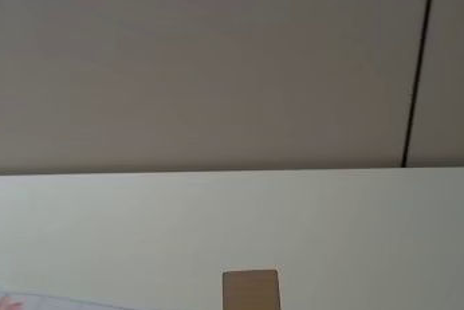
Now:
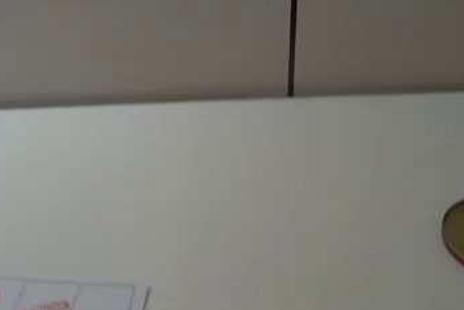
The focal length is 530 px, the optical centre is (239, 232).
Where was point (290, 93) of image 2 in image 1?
[403, 162]
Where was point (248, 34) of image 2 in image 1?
[375, 116]
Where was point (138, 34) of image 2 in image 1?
[282, 115]
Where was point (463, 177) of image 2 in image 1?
out of view
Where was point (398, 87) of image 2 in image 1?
out of view
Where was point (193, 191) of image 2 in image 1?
[331, 249]
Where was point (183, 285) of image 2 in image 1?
out of view
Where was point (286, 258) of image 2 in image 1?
out of view
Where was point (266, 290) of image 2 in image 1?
out of view
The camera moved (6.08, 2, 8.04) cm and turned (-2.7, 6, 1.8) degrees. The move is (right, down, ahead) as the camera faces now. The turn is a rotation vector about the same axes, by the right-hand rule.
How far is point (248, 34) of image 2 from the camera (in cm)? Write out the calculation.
Same point in image 1: (375, 116)
Lens distortion: small
Without the rotation = (375, 116) rotated by (2.7, -6, -1.8) degrees = (314, 89)
Shift in x = 314 - 248 = 66 px
Pixels from centre = 314 - 239 = 75 px
Depth = (focal length · move right - pixels from centre · move ahead) / shift = (530 · 6.08 - 75 · 8.04) / 66 = (3222.4 - 603) / 66 = 2619.4 / 66 = 39.7 cm
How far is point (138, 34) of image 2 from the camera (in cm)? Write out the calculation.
Same point in image 1: (282, 115)
Lens distortion: small
Without the rotation = (282, 115) rotated by (2.7, -6, -1.8) degrees = (222, 88)
Shift in x = 222 - 138 = 84 px
Pixels from centre = 222 - 239 = -17 px
Depth = (focal length · move right - pixels from centre · move ahead) / shift = (530 · 6.08 - (-17) · 8.04) / 84 = (3222.4 - (-136.68)) / 84 = 3359.08 / 84 = 40.0 cm
